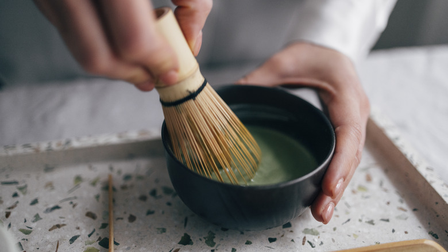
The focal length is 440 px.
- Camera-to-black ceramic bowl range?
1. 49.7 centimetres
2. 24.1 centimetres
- 2
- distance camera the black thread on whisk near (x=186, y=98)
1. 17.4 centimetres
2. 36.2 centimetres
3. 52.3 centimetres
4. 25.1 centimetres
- 4
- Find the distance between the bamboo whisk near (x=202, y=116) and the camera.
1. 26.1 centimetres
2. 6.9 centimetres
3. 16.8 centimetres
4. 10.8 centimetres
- 1
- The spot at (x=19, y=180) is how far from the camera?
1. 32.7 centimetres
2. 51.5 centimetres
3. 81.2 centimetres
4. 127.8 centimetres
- 1
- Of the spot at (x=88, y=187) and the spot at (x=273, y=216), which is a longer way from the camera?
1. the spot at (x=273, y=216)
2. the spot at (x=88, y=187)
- 2
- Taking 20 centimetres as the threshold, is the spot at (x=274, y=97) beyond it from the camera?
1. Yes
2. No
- 1
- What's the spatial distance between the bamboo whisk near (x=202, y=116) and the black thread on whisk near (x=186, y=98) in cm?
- 1.6 centimetres.
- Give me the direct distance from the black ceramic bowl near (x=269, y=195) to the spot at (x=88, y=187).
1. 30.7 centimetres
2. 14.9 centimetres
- 2
